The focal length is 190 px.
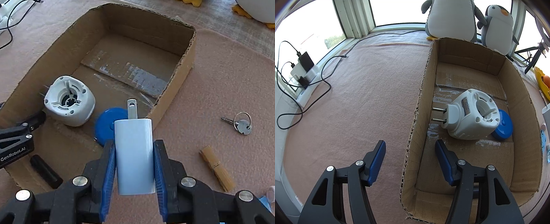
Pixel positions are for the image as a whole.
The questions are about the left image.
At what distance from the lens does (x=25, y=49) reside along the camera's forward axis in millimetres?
342

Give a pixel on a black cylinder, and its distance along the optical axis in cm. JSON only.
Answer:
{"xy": [45, 170], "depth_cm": 21.0}

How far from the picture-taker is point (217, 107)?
0.229 meters

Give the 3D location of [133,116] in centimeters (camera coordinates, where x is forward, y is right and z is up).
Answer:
(12.9, -0.3, -0.3)

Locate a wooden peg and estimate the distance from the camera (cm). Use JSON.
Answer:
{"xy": [216, 168], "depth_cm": 18.9}

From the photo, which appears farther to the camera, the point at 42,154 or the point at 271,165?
the point at 42,154

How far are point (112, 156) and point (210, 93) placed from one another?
0.182 m

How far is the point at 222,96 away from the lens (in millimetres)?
234

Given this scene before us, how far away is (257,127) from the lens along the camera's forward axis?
0.686ft

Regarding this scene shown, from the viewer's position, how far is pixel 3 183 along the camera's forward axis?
227 mm

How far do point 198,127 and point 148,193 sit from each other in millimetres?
140

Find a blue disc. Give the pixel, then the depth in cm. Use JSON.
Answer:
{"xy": [107, 125], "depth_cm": 22.3}

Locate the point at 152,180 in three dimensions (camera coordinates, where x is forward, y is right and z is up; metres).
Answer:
(0.107, 0.009, -0.041)

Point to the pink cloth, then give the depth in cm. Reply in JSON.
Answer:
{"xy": [256, 82], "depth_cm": 23.3}

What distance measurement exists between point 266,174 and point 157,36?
238mm

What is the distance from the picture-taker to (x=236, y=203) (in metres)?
0.064

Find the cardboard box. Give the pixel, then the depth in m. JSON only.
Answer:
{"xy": [176, 80], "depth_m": 0.198}

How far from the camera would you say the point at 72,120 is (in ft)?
0.691

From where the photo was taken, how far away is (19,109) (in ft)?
0.758

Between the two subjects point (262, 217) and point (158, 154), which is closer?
point (262, 217)

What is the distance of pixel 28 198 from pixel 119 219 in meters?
0.158

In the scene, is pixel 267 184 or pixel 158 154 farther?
pixel 267 184

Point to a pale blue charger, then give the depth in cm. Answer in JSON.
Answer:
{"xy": [135, 159], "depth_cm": 10.9}
